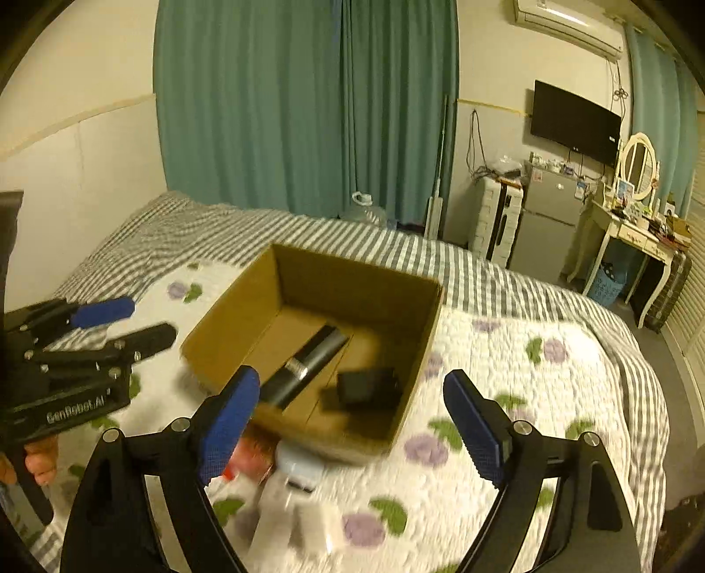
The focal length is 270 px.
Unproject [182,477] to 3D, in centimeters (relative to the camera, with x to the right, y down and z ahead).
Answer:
(-4.6, 4.9, 5.1)

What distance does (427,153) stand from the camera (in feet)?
6.155

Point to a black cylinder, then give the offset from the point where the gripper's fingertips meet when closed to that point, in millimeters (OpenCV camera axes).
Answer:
(304, 366), offset (-59, 48, 187)

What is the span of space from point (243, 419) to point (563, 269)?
232.2cm

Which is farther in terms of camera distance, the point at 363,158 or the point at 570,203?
the point at 363,158

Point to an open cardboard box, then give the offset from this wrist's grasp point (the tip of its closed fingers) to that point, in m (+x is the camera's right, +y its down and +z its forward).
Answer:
[247,309], offset (-0.133, -0.021, 0.194)

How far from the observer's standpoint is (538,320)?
1.238 feet

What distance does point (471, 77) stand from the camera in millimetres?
1338

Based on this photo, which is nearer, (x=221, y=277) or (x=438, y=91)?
(x=221, y=277)

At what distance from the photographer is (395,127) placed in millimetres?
1834

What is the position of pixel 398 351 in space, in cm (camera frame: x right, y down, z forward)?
(5.9, 7.0, 34.1)

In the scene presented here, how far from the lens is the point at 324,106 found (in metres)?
1.654

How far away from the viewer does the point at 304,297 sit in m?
0.385

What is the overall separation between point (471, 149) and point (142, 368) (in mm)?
2155

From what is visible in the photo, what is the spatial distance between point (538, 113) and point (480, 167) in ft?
2.147

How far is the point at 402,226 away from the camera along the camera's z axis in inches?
90.86

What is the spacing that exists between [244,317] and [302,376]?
0.336 ft

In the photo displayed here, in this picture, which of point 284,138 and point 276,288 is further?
point 284,138

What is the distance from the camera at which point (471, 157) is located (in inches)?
66.51
